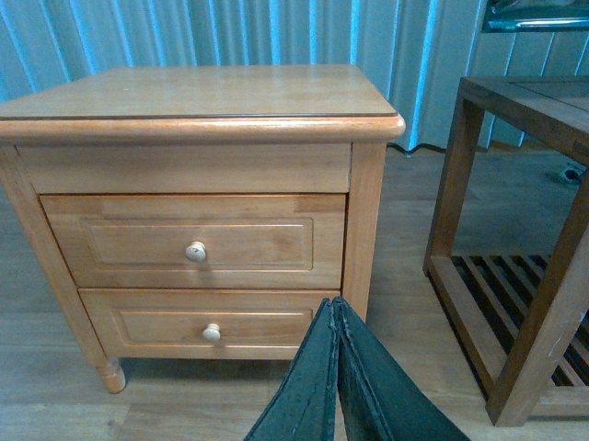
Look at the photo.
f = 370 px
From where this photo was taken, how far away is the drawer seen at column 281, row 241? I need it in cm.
In camera coordinates, the drawer seen at column 281, row 241 has a depth of 46 cm.
